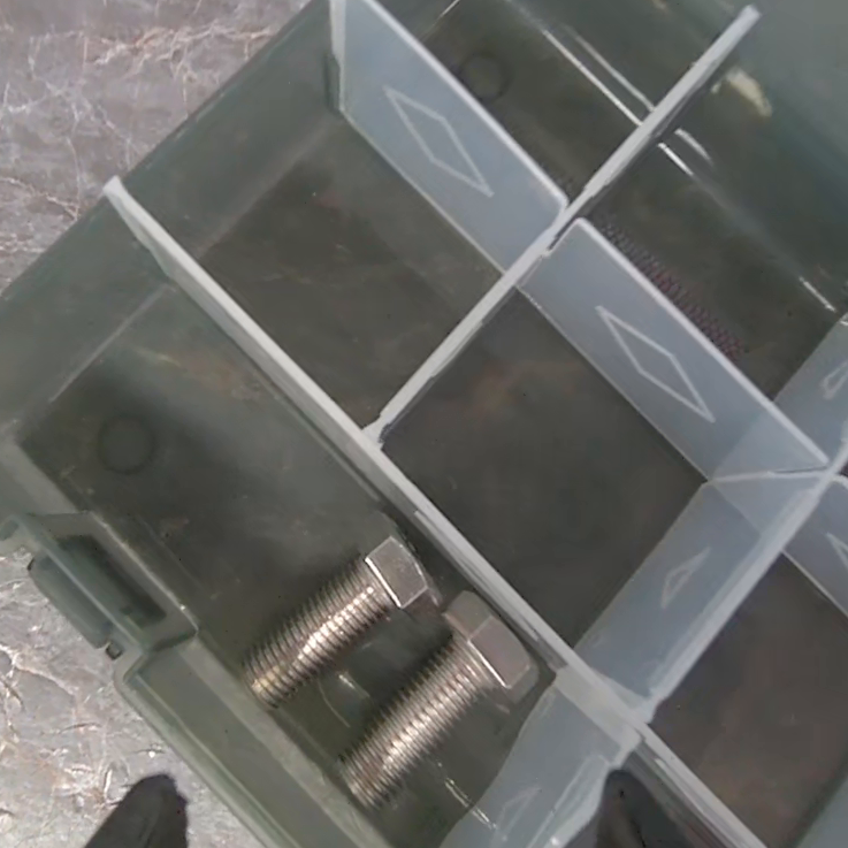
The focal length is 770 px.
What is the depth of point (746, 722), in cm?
20.1
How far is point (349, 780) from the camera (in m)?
0.178
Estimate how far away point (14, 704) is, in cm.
19.4
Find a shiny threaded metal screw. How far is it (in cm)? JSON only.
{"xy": [381, 585], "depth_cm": 18.3}
